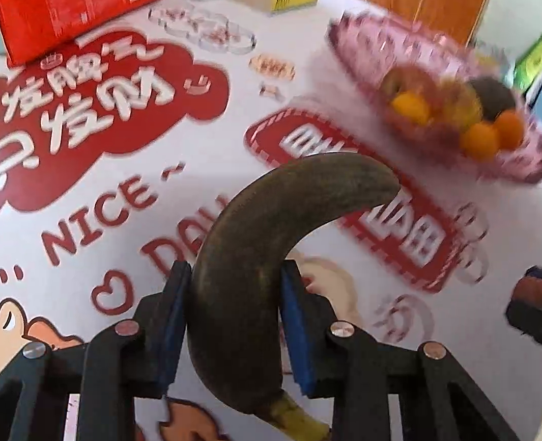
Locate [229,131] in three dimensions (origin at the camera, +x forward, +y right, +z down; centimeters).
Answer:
(26.3, -3.5, -7.7)

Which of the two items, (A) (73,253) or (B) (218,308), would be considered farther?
(A) (73,253)

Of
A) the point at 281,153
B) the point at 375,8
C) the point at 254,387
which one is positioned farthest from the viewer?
the point at 375,8

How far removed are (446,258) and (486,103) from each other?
0.627 feet

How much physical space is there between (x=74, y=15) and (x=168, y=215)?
1.154 ft

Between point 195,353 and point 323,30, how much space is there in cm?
46.8

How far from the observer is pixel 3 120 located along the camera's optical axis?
234 millimetres

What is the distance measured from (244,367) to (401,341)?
0.13 m

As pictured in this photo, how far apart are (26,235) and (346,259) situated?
0.23 meters

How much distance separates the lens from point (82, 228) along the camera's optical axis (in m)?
0.19

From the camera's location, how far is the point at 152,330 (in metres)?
0.08

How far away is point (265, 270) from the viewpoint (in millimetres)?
113

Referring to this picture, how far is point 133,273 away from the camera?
184 mm

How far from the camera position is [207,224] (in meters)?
0.21

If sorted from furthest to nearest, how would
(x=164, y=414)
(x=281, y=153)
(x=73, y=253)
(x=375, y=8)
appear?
(x=375, y=8)
(x=281, y=153)
(x=73, y=253)
(x=164, y=414)

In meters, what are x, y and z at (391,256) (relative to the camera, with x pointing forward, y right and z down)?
(0.220, 0.090, 0.028)

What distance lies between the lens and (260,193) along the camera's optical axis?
12.9cm

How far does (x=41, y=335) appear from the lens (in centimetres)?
14.8

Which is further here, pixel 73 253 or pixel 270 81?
pixel 270 81

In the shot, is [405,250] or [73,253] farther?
[405,250]

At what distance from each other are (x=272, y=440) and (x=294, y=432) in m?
0.07

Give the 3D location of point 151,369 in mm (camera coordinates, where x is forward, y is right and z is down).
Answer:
(68, -28, 38)

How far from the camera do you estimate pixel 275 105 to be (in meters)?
0.29
